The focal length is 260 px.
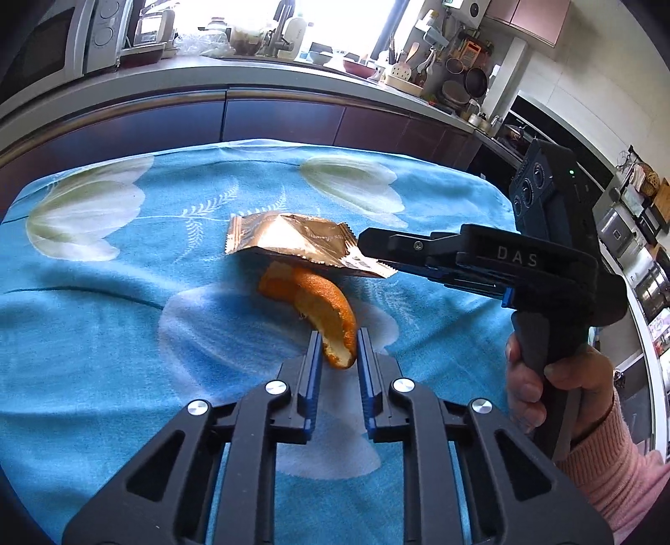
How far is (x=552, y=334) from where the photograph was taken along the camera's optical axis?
4.34 inches

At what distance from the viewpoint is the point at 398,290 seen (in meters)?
0.20

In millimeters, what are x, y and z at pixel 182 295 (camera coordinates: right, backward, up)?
(-94, -136, -15)

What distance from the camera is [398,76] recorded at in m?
1.18

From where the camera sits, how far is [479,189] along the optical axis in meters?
0.45

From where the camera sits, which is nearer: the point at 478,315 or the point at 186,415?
the point at 186,415

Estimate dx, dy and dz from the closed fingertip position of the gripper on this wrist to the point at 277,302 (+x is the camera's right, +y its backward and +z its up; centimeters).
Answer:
(-3.7, -2.8, 1.5)

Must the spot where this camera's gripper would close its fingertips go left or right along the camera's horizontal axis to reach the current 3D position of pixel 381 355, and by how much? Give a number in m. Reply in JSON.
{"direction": "right", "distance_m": 0.018}

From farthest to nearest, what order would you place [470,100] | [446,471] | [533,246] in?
1. [470,100]
2. [533,246]
3. [446,471]

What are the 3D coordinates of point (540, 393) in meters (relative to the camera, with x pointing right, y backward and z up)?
(0.124, -0.108, -0.074)

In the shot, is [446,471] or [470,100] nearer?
[446,471]

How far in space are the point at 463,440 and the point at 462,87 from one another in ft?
7.02

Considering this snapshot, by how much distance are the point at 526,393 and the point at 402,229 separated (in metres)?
0.20

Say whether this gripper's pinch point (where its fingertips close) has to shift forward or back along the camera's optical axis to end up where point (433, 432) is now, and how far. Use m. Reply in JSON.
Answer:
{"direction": "back", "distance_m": 0.072}

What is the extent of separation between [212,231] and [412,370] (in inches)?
6.89

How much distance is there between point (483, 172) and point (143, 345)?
162.8cm

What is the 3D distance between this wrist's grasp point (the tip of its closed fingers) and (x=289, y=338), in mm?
31

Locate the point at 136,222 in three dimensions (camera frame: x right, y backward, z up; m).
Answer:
(-0.161, -0.157, 0.039)

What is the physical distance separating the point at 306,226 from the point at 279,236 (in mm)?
26

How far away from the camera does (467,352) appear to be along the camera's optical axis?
0.18 metres

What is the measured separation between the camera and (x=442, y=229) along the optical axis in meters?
0.29

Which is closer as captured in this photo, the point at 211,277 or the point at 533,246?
the point at 533,246

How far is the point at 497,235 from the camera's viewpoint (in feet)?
0.31

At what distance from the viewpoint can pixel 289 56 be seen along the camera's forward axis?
0.77 m

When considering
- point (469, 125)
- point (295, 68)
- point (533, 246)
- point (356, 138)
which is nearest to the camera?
point (533, 246)

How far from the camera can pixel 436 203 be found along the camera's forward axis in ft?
1.12

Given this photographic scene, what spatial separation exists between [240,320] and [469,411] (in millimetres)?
126
